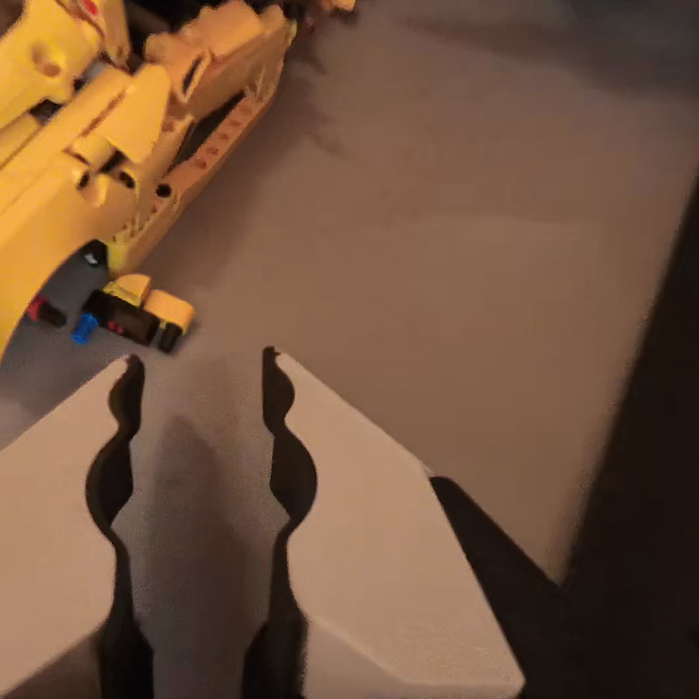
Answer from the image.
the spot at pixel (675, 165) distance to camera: 29.5 centimetres
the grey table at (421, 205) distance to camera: 23.9 centimetres
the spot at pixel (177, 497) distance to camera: 15.8 centimetres
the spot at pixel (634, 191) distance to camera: 28.0 centimetres
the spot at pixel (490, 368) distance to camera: 21.6 centimetres
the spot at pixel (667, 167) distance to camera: 29.3 centimetres
